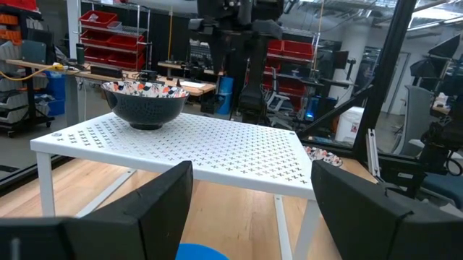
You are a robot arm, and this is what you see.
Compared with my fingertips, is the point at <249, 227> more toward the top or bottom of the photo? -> Bottom.
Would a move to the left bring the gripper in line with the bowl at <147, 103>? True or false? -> true
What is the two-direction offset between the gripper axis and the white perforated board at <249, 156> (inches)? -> 0.4 inches right; 2.8 inches down.
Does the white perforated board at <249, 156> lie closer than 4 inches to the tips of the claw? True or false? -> false
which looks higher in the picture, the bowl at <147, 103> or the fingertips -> The bowl at <147, 103>.
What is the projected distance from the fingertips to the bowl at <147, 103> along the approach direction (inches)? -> 7.4 inches forward.
